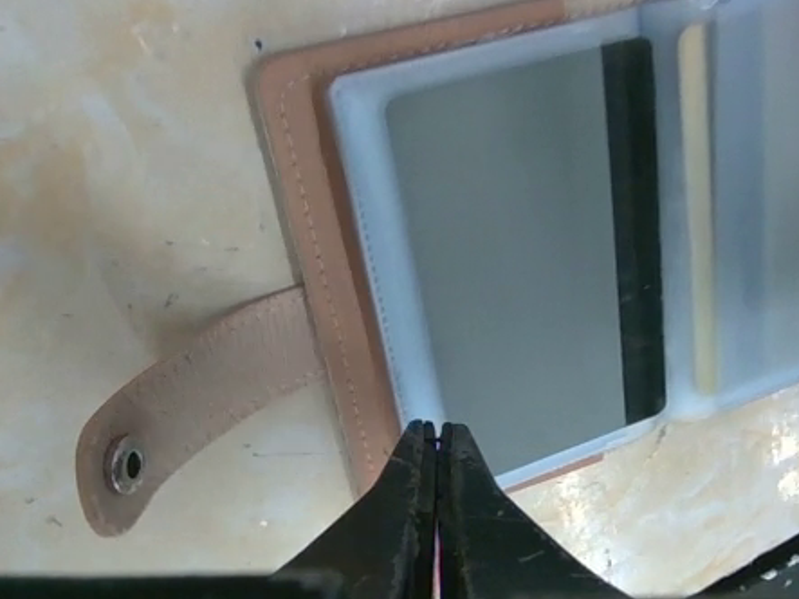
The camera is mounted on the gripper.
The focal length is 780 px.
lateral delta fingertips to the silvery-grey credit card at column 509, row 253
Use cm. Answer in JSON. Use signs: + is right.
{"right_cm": 1.4}
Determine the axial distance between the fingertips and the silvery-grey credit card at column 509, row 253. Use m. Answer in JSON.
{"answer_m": 0.031}
